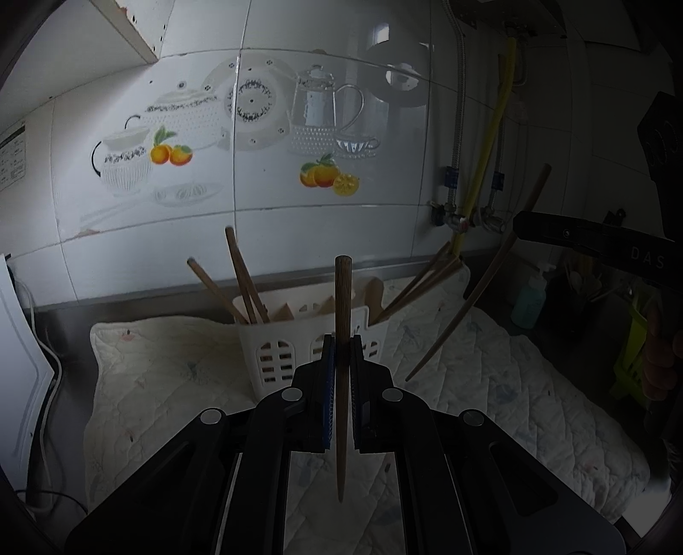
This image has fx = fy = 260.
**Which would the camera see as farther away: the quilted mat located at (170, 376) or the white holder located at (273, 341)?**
quilted mat

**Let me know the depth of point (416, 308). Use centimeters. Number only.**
53.3

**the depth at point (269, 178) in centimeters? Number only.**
35.6

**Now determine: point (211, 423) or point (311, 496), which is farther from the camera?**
point (311, 496)

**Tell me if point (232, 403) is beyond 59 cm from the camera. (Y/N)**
N

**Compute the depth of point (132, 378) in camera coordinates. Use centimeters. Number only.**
29.6

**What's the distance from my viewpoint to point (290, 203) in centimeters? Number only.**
38.5

